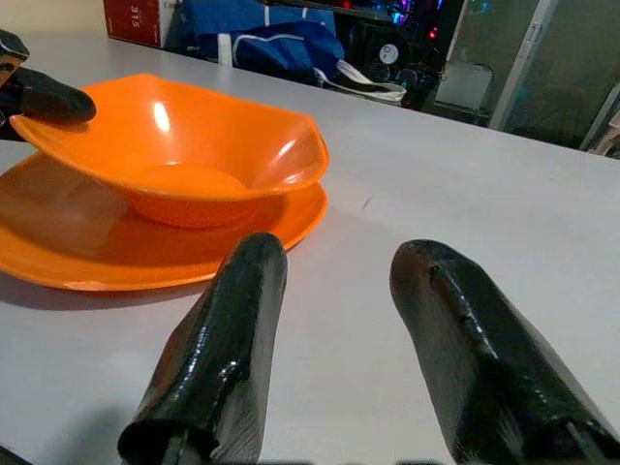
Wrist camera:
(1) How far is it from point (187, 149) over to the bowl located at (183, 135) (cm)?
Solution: About 1.3 centimetres apart.
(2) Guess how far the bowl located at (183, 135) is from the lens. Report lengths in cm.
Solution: Depth: 32.9 centimetres.
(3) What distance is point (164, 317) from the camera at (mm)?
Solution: Roughly 191 millimetres from the viewpoint.
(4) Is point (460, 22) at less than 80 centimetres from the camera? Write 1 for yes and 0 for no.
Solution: 0
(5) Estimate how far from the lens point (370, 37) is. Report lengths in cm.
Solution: Roughly 96.9 centimetres.
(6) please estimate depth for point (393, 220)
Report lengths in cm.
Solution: I'd say 31.6 centimetres.
